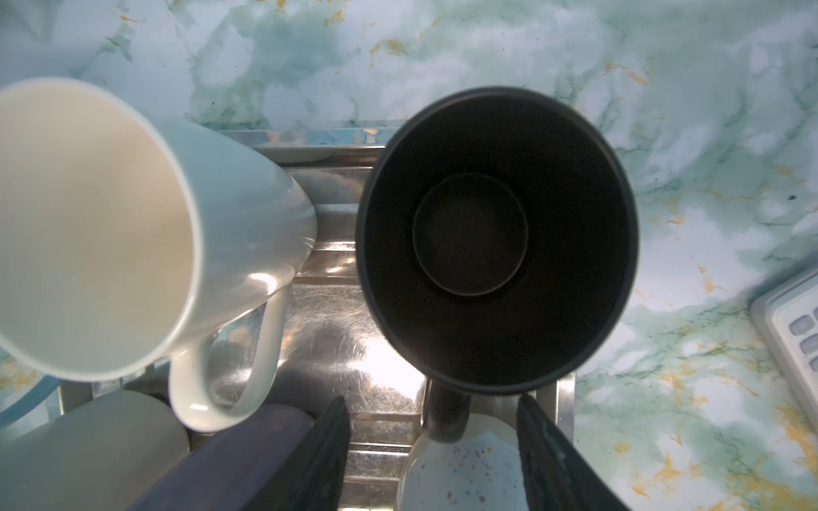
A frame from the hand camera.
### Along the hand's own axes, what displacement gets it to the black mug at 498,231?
Right 43 mm, up 20 mm and forward 96 mm.

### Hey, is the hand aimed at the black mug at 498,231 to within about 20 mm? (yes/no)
No.

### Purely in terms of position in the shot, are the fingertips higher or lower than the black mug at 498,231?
Lower.

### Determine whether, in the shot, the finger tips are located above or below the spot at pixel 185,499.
Above.

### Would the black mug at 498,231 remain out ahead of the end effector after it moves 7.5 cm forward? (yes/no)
Yes.

